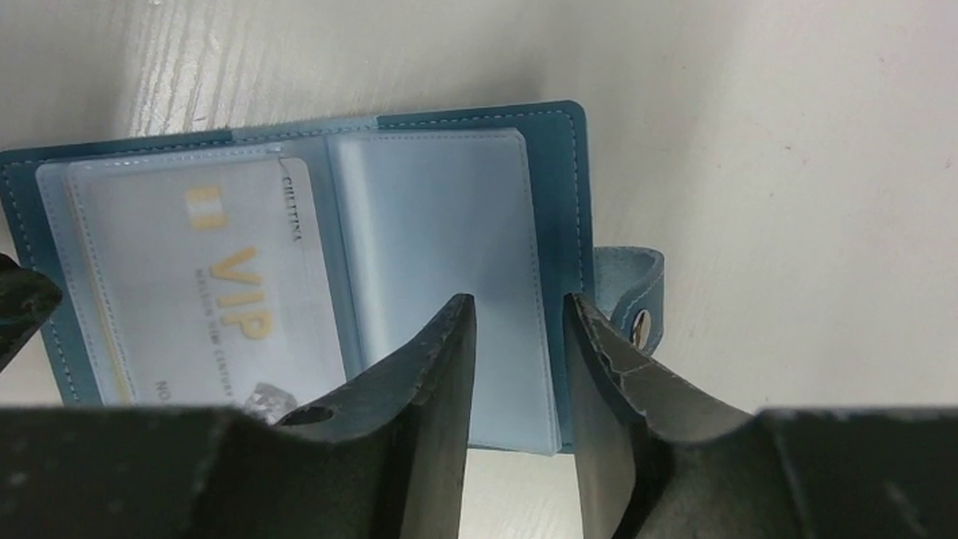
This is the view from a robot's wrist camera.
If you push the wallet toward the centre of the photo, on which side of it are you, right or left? left
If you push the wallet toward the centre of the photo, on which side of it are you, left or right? left
